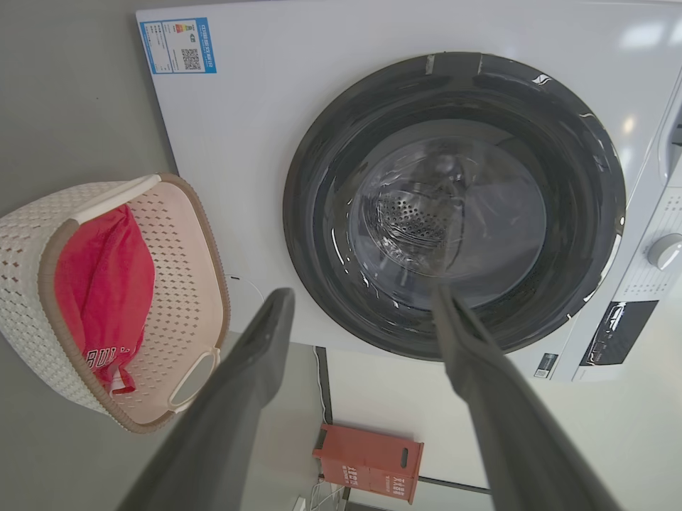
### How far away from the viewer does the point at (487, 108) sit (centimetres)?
43.3 centimetres

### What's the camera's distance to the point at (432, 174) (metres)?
0.550 metres

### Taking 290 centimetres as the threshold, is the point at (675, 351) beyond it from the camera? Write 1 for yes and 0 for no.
0

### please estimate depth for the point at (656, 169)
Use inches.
17.8 inches

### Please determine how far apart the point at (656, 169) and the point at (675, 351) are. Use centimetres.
120.4 centimetres

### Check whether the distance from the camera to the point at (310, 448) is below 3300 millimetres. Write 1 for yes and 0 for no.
1

